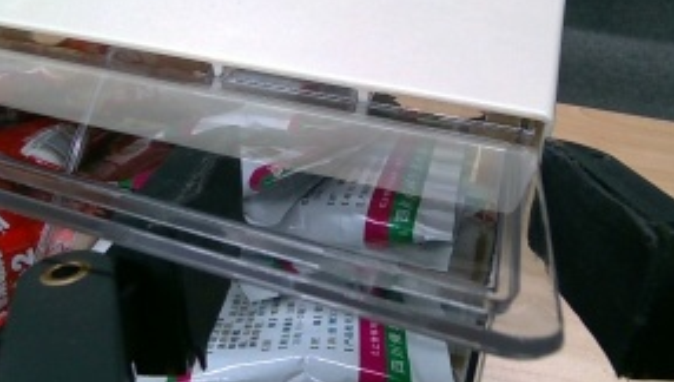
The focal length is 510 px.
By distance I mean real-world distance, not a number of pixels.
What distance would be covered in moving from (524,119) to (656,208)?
5.4 centimetres

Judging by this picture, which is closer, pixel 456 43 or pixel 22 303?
pixel 22 303

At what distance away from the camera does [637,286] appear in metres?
0.072

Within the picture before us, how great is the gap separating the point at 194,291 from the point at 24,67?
0.421 feet

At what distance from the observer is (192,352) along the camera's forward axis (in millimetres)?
81

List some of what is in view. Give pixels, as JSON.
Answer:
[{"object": "clear lid panel", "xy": [319, 227]}]

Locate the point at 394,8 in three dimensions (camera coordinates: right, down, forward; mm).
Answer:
(17, -55, 149)

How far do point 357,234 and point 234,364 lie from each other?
0.047 metres

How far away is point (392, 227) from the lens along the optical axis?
0.467ft

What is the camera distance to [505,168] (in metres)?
0.122

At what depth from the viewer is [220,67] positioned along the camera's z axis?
5.68 inches

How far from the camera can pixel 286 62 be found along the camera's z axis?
139mm

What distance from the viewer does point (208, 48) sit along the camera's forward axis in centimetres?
14.5

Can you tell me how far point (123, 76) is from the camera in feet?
0.515

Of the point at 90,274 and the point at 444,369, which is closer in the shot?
the point at 90,274

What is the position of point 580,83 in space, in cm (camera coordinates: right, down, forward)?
(65.3, -28.7, 133.9)

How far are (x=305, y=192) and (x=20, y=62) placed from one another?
0.103 meters

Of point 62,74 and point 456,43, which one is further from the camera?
point 62,74
